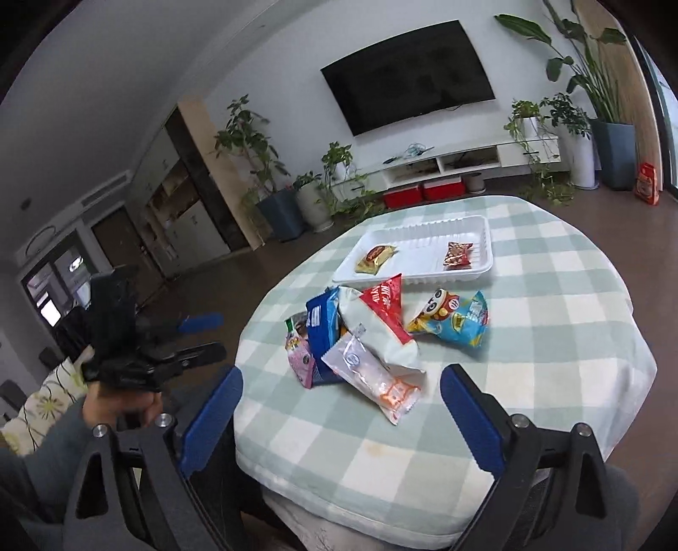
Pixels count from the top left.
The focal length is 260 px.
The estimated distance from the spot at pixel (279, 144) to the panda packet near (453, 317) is 272.9 cm.
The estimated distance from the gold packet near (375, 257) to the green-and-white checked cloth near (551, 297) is 31.7 cm.
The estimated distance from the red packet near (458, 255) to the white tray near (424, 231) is 13.6 cm.
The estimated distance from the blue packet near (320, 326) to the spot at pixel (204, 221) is 360.4 cm.
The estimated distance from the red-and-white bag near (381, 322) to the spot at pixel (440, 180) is 205.1 cm.
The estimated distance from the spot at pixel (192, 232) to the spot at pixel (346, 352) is 402.5 cm.
